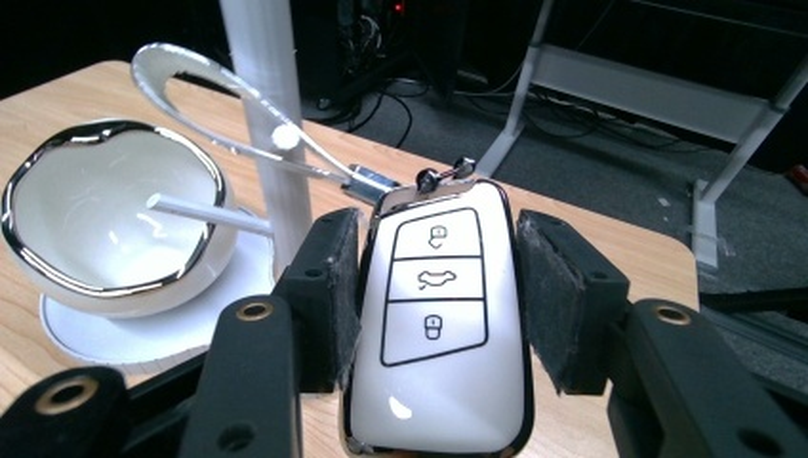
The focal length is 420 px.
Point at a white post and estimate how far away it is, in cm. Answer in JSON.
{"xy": [284, 201], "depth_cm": 17.4}
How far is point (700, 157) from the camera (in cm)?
168.1
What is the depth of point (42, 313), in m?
0.293
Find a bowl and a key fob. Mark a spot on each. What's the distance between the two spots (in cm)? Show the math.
Bowl: at (122, 260), depth ≈ 30.6 cm
Key fob: at (439, 392), depth ≈ 8.1 cm
Gap in the image plane ≈ 21.5 cm
Depth gap = 30.6 − 8.1 = 22.5 cm
Distance = √(gap in the image plane² + depth gap²) = √(21.5² + 22.5²) = 31.1 cm
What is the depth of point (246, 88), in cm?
13.8
